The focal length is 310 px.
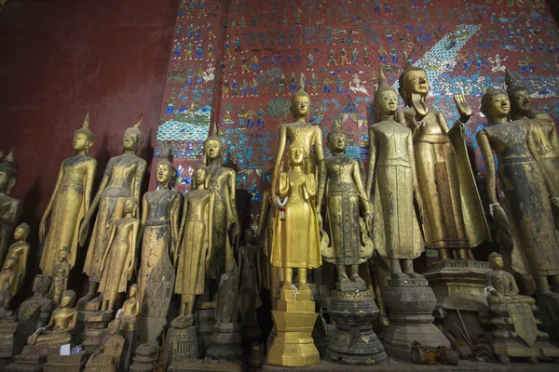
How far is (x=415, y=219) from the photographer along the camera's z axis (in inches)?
155

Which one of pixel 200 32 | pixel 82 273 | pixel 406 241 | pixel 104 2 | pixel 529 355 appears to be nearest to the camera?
pixel 529 355

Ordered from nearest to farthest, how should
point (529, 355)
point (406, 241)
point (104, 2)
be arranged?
point (529, 355)
point (406, 241)
point (104, 2)

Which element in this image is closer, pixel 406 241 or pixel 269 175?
pixel 406 241

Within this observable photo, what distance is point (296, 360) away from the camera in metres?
2.67

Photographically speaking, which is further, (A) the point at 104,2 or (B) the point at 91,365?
(A) the point at 104,2

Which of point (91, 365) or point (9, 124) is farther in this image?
point (9, 124)

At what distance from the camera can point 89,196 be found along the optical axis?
489 cm

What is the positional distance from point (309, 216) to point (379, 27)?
5.10 meters

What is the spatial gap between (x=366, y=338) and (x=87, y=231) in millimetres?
4123

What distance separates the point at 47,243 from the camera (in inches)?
179

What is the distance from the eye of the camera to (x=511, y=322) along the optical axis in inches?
116

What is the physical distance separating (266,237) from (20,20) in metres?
7.98

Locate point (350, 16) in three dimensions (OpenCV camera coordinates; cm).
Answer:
(150, -359, 657)

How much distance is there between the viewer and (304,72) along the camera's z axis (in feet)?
20.4

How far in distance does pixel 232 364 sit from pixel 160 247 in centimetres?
189

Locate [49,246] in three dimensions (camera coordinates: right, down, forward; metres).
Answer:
(-3.33, 0.88, 4.51)

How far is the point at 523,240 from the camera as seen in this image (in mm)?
3859

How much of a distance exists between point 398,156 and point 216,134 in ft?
9.45

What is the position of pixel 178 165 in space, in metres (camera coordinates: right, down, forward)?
(-1.68, -0.35, 5.18)

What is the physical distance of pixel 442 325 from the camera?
3568mm

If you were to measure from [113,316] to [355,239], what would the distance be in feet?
11.4

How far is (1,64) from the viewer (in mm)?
6766
